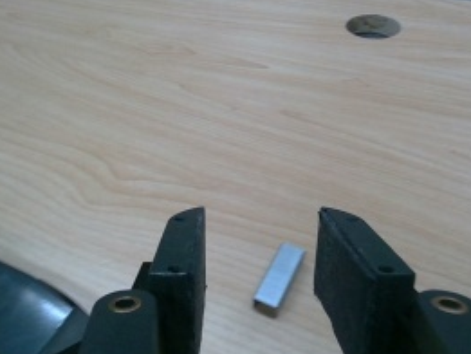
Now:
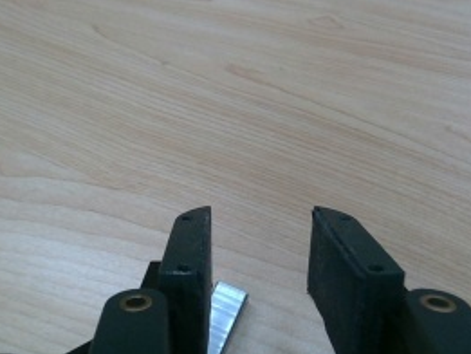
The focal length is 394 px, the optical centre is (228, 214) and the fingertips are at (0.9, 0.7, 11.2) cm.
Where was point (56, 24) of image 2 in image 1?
[153, 83]
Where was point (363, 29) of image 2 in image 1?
[384, 87]
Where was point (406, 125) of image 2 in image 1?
[420, 149]
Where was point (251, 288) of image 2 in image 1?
[306, 249]
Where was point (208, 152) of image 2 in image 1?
[269, 166]
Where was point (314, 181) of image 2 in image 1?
[351, 185]
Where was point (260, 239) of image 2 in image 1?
[310, 223]
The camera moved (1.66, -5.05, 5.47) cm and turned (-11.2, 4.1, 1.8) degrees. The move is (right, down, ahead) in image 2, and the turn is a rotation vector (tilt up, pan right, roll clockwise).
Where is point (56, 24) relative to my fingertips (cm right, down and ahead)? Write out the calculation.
Same point in image 1: (153, 83)
Lens distortion: small
Without the rotation = (153, 83) rotated by (11.2, -4.1, -1.8) degrees = (109, -10)
Parallax in x = 109 − 56 = 53 px
Pixels from centre = 109 − 228 = -119 px
Depth = (focal length × move right − pixels from centre × move ahead) / parallax = (394 × 1.66 − (-119) × 5.47) / 53 = (654.04 − (-650.93)) / 53 = 1304.97 / 53 = 24.6 cm
Right of the camera = (x − centre x) × depth / focal length = (56 − 228) × 24.6 / 394 = -10.7 cm
Down from the camera = (y − centre y) × depth / focal length = (24 − 214) × 24.6 / 394 = -11.9 cm
From the fingertips = (right, down, depth) − fingertips = (-10.7, -11.9, 24.6) − (0.9, 0.7, 11.2) = (-11.6, -12.6, 13.4) cm
Between the fingers? no
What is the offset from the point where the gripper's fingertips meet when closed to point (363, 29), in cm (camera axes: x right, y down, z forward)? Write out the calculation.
Same point in image 1: (384, 87)
Lens distortion: small
Without the rotation = (384, 87) rotated by (11.2, -4.1, -1.8) degrees = (359, -5)
Parallax in y = -5 − 29 = -34 px
Pixels from centre = -5 − 214 = -219 px
Depth = (focal length × move down − pixels from centre × move ahead) / parallax = (394 × (-5.05) − (-219) × 5.47) / (-34) = (-1989.7 − (-1197.93)) / (-34) = -791.77 / (-34) = 23.3 cm
Right of the camera = (x − centre x) × depth / focal length = (363 − 228) × 23.3 / 394 = 8.0 cm
Down from the camera = (y − centre y) × depth / focal length = (29 − 214) × 23.3 / 394 = -10.9 cm
From the fingertips = (right, down, depth) − fingertips = (8.0, -10.9, 23.3) − (0.9, 0.7, 11.2) = (7.1, -11.6, 12.1) cm
Between the fingers? no
